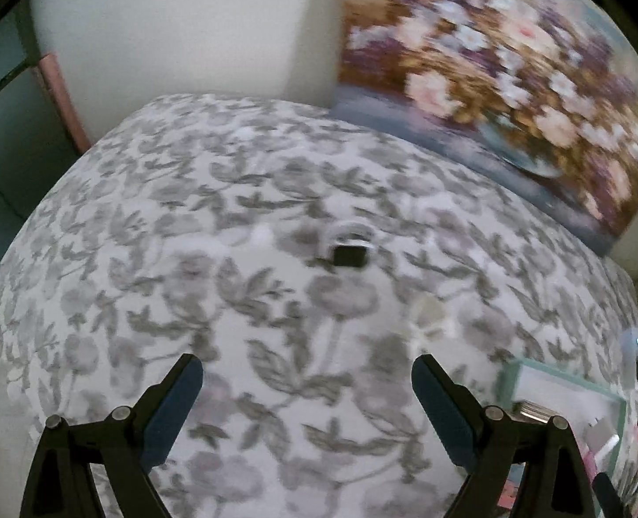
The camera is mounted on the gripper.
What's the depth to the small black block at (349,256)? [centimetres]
~25.4 centimetres.
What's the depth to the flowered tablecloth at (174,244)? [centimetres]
~27.3 centimetres.
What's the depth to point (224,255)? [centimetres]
~26.8 centimetres.
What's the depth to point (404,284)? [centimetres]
~25.8 centimetres.
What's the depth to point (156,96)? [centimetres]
~55.4 centimetres.
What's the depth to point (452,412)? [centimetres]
~7.1 centimetres.
